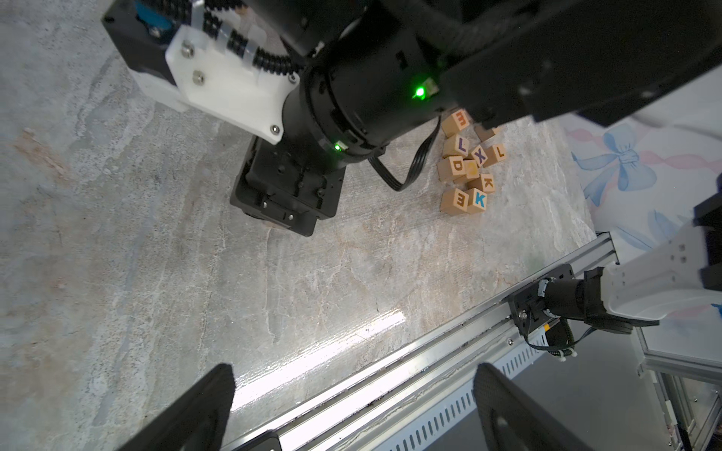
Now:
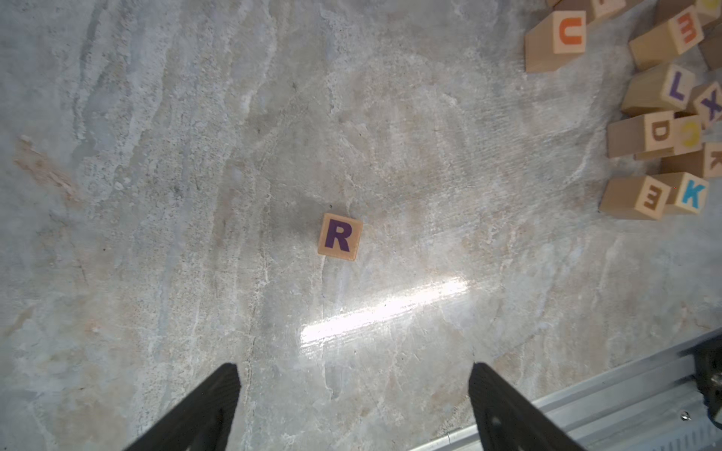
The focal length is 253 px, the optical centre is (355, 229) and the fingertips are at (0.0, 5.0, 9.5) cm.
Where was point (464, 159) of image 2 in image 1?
[359, 175]
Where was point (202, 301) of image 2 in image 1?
[168, 262]
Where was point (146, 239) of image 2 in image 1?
[125, 212]
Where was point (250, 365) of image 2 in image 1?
[206, 316]
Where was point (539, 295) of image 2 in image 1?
[414, 262]
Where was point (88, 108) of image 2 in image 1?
[90, 116]
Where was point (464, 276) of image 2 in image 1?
[366, 248]
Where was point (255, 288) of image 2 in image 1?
[214, 252]
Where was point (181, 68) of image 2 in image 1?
[171, 100]
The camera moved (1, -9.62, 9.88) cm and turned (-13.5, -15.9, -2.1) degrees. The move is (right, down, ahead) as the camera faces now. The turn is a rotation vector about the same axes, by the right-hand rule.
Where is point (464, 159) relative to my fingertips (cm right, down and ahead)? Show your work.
In image 1: (359, 175)
Lens distortion: small
Without the rotation = (359, 175) rotated by (13.5, 15.9, 2.1) degrees = (439, 105)
Disparity in y = 105 − 159 = -54 px
Pixels from centre = 105 − 229 = -124 px
Depth = (focal length × move down − pixels from centre × move ahead) / disparity = (253 × (-9.62) − (-124) × 9.88) / (-54) = (-2433.86 − (-1225.12)) / (-54) = -1208.74 / (-54) = 22.4 cm
Right of the camera ≈ 9.7 cm
Down from the camera ≈ -5.9 cm
From the fingertips = (right, down, depth) − fingertips = (9.7, -5.9, 22.4) − (0.0, 5.0, 9.5) = (9.7, -10.9, 12.9) cm
Between the fingers? no
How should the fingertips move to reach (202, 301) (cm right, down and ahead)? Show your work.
In image 1: (168, 262)
Lens distortion: small
Without the rotation = (168, 262) rotated by (13.5, 15.9, 2.1) degrees = (260, 197)
Disparity in y = 197 − 301 = -104 px
Pixels from centre = 197 − 229 = -32 px
Depth = (focal length × move down − pixels from centre × move ahead) / disparity = (253 × (-9.62) − (-32) × 9.88) / (-104) = (-2433.86 − (-316.16)) / (-104) = -2117.7 / (-104) = 20.4 cm
Right of the camera ≈ -12.4 cm
Down from the camera ≈ 5.4 cm
From the fingertips = (right, down, depth) − fingertips = (-12.4, 5.4, 20.4) − (0.0, 5.0, 9.5) = (-12.4, 0.4, 10.9) cm
Between the fingers? no
